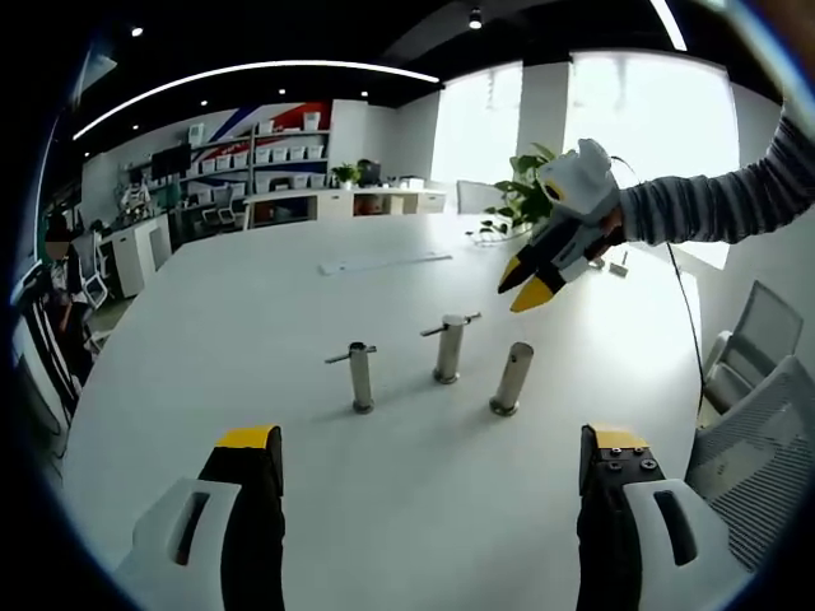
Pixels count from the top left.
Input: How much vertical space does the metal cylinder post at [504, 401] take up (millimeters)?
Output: In this pose, the height of the metal cylinder post at [504, 401] is 65 millimetres.
